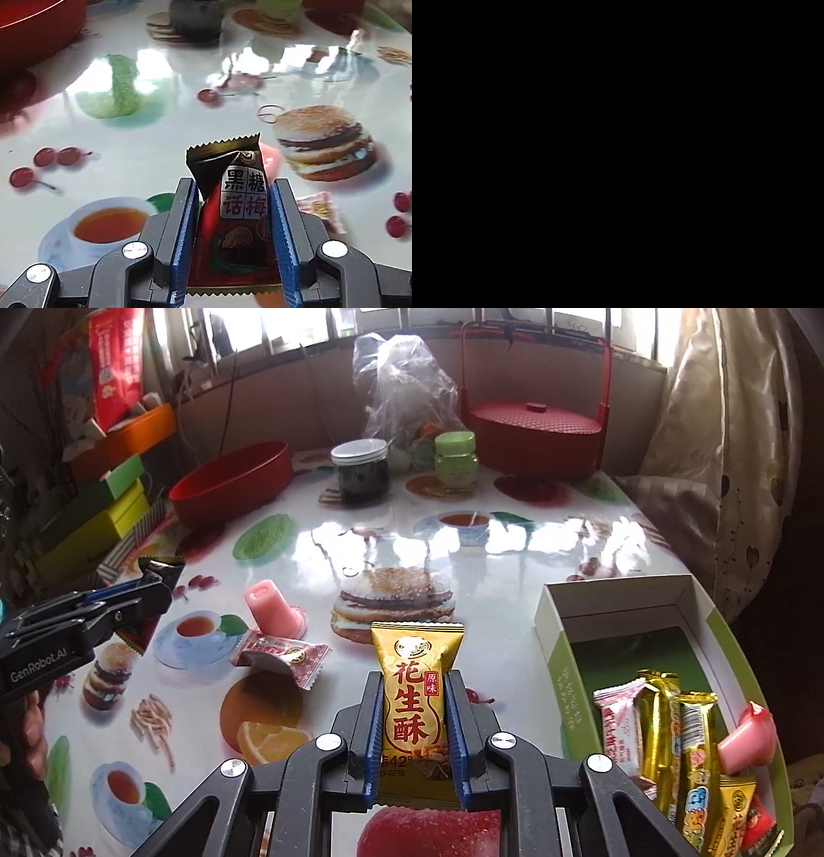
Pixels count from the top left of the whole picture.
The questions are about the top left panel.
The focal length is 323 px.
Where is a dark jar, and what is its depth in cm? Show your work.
Location: (196, 6)
Edges: (169, 6), (226, 6)
Apparent span = 226 - 169 = 57 px
True span ≈ 6.6 cm
Distance = focal length × true span / apparent span = 323 × 6.6 / 57 = 37.4 cm
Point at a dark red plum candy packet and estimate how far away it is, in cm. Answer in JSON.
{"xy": [233, 206], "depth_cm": 10.7}
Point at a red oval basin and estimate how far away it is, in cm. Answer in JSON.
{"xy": [7, 16], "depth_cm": 35.3}
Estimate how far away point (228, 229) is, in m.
0.105
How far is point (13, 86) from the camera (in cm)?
26.5
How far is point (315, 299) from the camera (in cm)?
6.4
